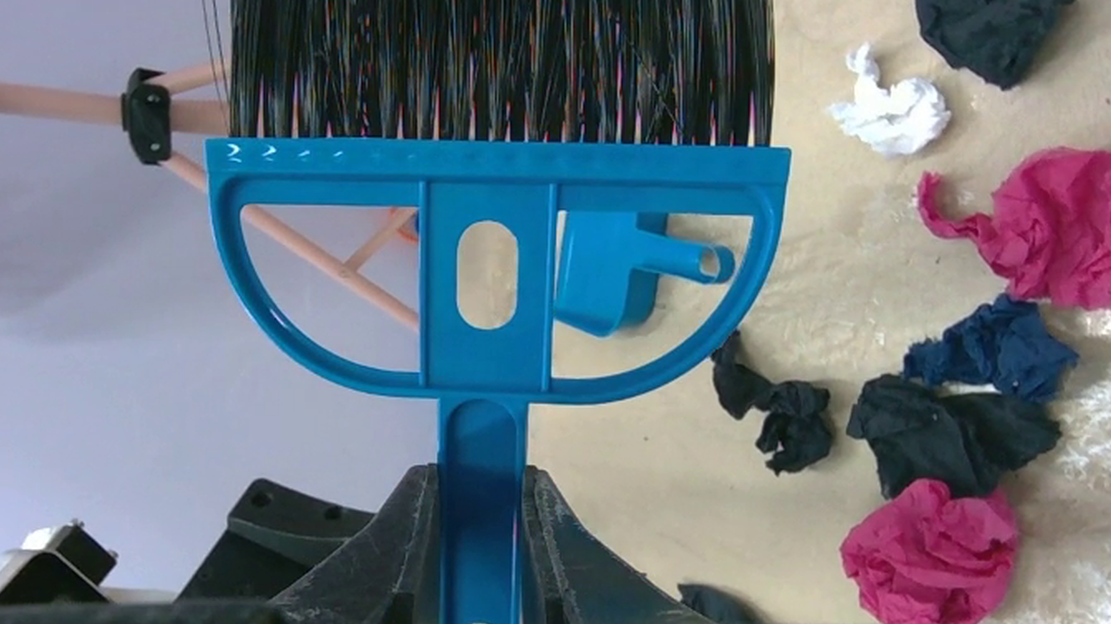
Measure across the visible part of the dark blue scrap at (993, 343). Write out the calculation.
Physical size ≈ 3.0 cm
Edges: (988, 383), (1001, 294)
Size in the image = √((1001 - 988)² + (383 - 294)²) = 90 px
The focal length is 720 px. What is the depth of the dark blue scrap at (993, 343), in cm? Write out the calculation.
Depth = focal length × physical size / size in the image = 720 × 3.0 / 90 = 24.0 cm
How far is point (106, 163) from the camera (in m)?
0.635
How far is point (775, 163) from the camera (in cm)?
12.0
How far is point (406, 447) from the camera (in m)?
0.755
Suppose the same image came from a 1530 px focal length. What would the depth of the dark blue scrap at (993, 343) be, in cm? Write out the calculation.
Depth = focal length × physical size / size in the image = 1530 × 3.0 / 90 = 51.0 cm
